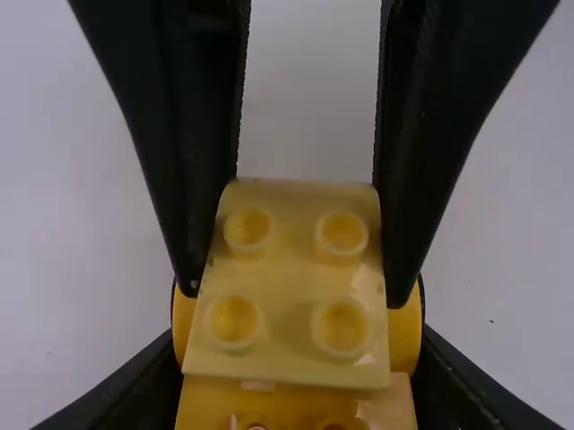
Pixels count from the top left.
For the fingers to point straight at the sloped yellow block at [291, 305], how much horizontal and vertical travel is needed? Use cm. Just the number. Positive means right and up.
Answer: [-0.1, 3.2]
